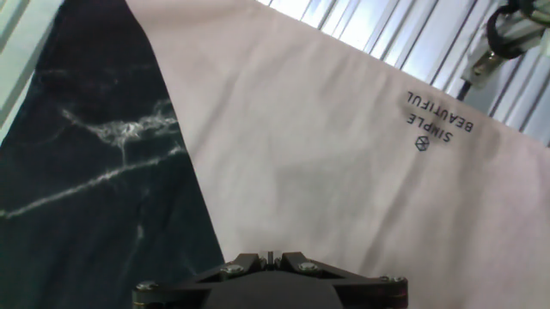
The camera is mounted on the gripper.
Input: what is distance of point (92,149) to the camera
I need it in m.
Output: About 0.429 meters.
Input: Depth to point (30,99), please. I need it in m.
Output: About 0.425 meters.
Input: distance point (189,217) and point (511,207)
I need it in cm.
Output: About 36.9 centimeters.
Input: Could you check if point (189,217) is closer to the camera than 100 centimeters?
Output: Yes.
